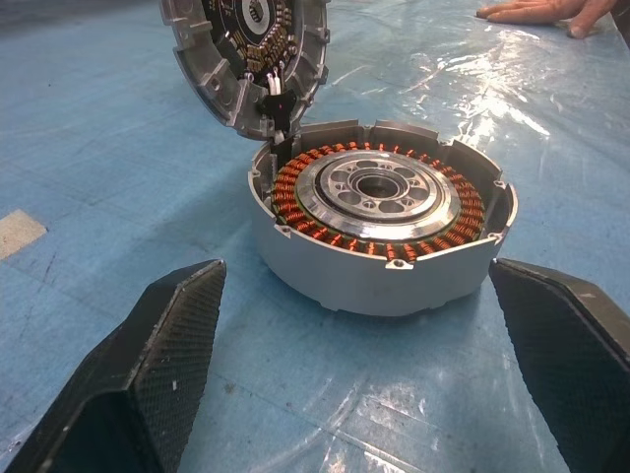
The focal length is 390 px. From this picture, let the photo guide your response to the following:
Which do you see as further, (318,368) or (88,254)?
(88,254)

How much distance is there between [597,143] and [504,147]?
67 mm

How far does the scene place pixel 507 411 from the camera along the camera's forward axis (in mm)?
111

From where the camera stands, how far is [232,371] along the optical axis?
0.12 metres

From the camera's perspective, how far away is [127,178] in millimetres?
193

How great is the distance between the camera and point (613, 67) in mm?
385

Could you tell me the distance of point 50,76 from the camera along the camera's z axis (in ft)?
0.98

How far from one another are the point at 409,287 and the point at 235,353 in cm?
5.7

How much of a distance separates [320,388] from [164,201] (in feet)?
0.38

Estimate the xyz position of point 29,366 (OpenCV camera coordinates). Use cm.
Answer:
(-8.6, 3.8, 11.4)

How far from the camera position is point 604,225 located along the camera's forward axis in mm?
182

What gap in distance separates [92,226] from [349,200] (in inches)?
4.35

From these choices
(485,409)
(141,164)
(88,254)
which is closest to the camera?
(485,409)

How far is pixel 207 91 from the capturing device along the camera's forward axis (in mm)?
121

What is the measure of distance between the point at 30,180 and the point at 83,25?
336 mm

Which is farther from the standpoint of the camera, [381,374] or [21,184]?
[21,184]

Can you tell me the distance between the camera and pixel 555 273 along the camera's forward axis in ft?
0.27

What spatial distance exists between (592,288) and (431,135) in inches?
4.38

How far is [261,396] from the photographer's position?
111mm

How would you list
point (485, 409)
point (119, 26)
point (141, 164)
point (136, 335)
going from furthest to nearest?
1. point (119, 26)
2. point (141, 164)
3. point (485, 409)
4. point (136, 335)

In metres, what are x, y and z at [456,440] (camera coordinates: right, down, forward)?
(0.038, 0.055, 0.104)

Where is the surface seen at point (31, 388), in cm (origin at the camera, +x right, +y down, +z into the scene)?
(-8.1, 4.3, 10.9)
